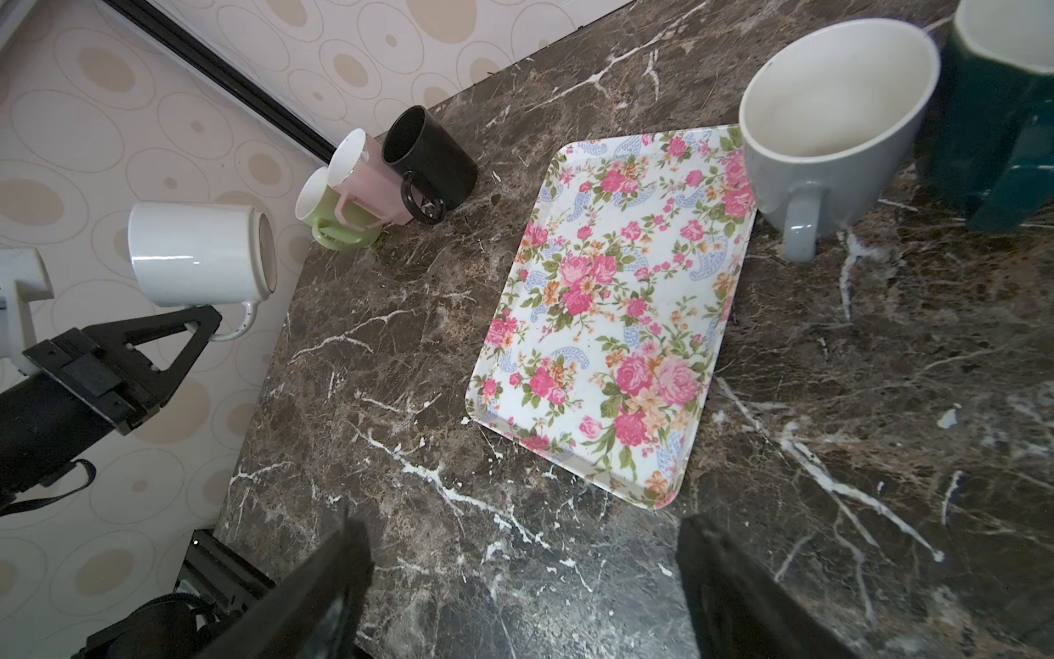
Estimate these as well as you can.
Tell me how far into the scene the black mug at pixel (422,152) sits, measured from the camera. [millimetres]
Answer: 438 mm
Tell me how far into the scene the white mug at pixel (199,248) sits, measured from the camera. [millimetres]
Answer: 298 mm
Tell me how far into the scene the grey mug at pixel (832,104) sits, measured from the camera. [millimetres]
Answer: 221 mm
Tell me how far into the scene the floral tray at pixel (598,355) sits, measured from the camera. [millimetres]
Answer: 321 mm
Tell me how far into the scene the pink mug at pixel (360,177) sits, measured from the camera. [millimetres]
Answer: 471 mm
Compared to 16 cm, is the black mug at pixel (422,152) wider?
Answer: no
